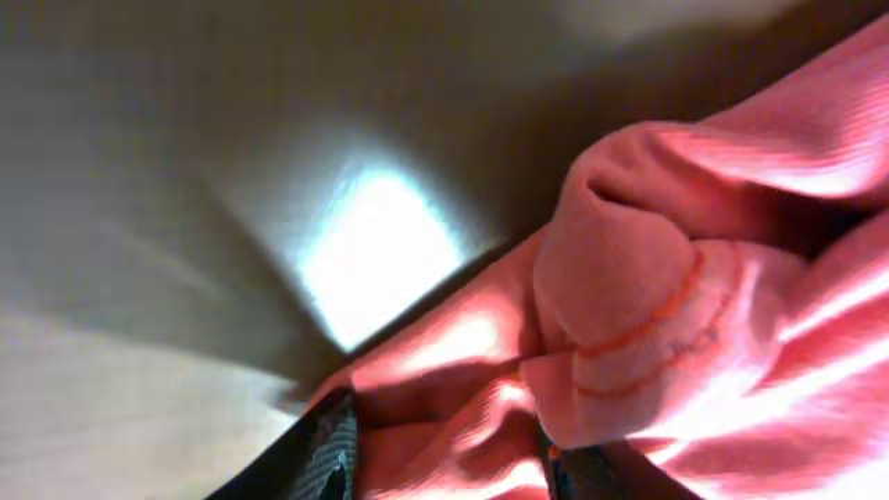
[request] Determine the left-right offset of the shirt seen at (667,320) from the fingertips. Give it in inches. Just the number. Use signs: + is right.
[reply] 1.3
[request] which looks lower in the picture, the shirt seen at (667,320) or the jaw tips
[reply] the jaw tips
